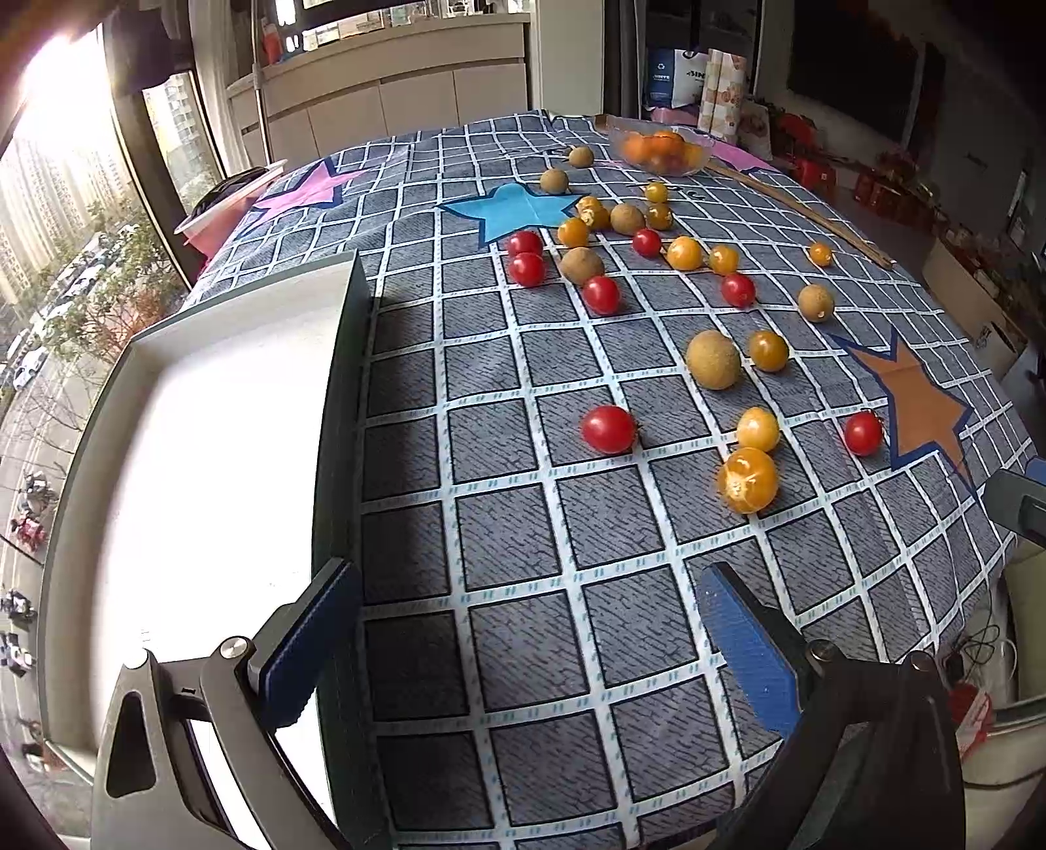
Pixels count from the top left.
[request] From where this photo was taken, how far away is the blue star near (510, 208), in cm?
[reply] 29.5 centimeters
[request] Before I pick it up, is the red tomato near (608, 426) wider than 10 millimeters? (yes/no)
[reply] yes
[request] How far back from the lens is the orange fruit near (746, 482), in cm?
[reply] 13.2 centimeters
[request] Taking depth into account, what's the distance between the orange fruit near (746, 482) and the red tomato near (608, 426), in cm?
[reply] 5.7 centimeters
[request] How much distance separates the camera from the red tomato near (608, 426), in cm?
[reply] 15.2 centimeters
